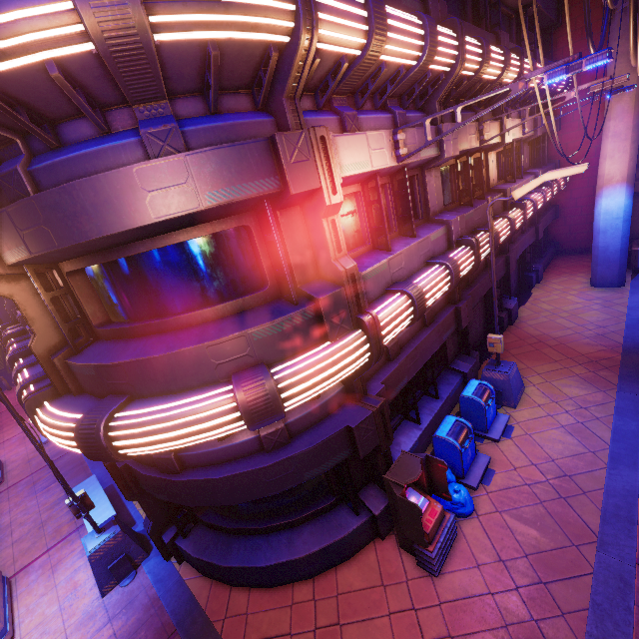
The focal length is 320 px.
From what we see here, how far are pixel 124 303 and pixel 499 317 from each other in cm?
1305

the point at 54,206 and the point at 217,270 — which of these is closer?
the point at 54,206

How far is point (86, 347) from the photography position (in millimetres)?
5547

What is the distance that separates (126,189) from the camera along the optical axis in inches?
149

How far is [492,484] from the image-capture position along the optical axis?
721cm

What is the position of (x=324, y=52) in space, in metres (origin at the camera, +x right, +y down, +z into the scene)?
(0.08, -3.82, 4.57)

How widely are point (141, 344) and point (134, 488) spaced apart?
140 inches

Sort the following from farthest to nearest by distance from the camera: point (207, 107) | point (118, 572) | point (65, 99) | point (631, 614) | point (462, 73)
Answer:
point (462, 73)
point (118, 572)
point (631, 614)
point (207, 107)
point (65, 99)

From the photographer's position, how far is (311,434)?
18.9ft

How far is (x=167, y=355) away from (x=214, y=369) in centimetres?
67

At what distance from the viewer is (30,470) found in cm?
1232

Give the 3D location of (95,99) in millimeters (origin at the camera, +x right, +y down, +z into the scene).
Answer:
(-2617, -2571, 3730)

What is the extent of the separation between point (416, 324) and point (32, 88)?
25.7 feet

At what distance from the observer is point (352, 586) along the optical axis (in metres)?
6.05

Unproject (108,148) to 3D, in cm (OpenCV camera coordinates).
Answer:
(-258, -209, 390)

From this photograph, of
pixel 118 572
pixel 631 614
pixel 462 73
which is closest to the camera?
pixel 631 614

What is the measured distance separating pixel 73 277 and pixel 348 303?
4.56m

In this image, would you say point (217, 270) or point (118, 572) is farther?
point (118, 572)

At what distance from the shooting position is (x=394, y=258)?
675 cm

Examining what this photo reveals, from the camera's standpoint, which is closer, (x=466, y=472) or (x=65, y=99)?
(x=65, y=99)

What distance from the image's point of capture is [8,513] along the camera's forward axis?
10.4 m

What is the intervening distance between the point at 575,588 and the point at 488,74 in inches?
460

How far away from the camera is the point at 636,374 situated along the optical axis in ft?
30.0
